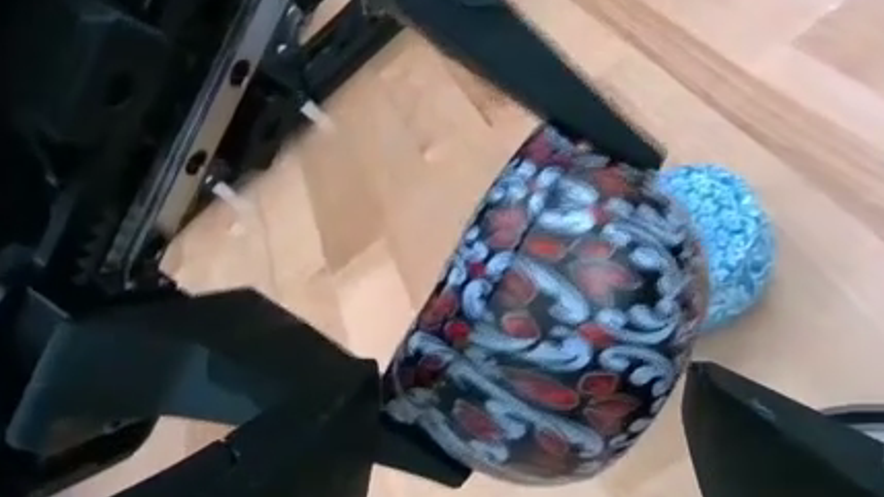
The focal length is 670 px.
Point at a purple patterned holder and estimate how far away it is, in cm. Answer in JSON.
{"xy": [540, 357], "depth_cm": 10.6}
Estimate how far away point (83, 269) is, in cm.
12.8
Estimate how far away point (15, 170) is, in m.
0.11
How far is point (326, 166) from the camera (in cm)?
52.6
